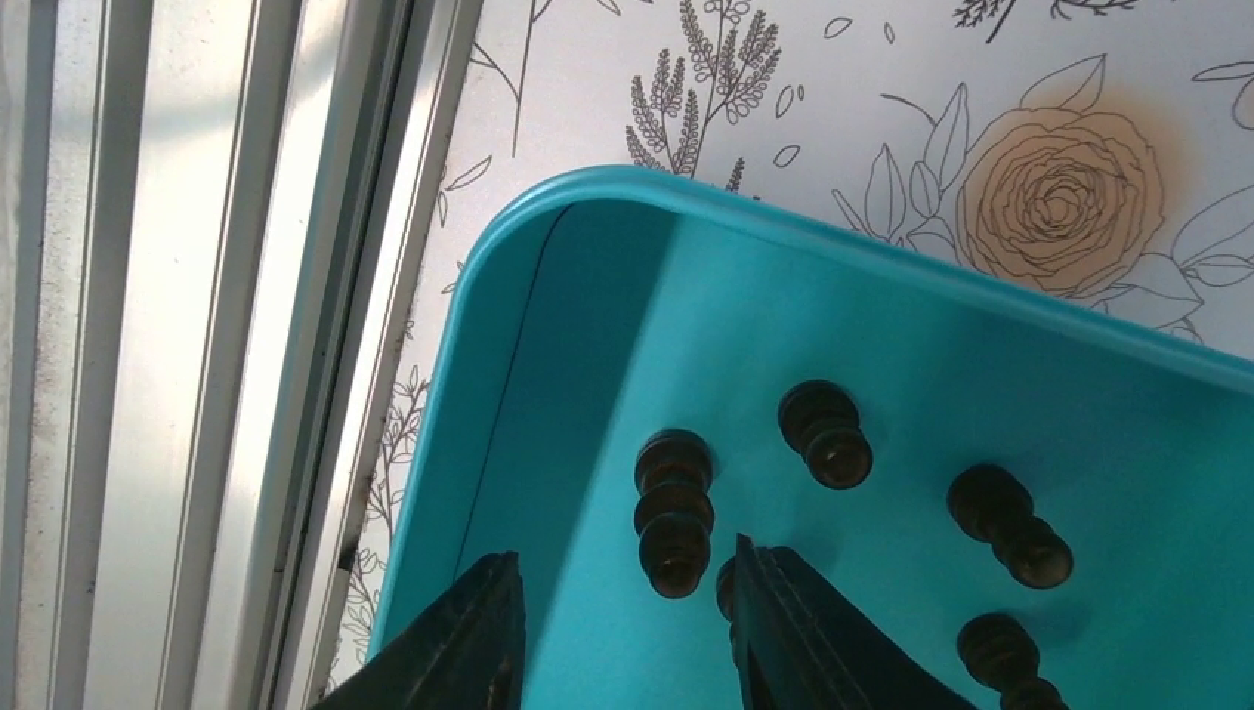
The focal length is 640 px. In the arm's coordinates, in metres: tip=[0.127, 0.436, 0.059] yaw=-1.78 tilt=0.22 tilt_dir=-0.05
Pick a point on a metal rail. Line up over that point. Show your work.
Metal rail: at (178, 355)
Where the gripper would land: (646, 534)
Gap right in the picture ≈ -0.105 m
Gap up in the picture ≈ 0.027 m
Picture right, in the arm's axes = (cos(yaw), sin(yaw)) = (cos(-1.78), sin(-1.78)) = (-0.208, -0.978)
Picture up, in the arm's axes = (-sin(yaw), cos(yaw)) = (0.978, -0.208)
Move = gap right × picture right + gap up × picture up = -0.105 × (-0.208, -0.978) + 0.027 × (0.978, -0.208) = (0.048, 0.097) m
Goal = tip + move = (0.127, 0.436) + (0.048, 0.097) = (0.175, 0.533) m
Length of the move = √(0.048² + 0.097²) = 0.108 m
Lined up already (within 0.02 m)? 0.108 ≥ 0.02, so no
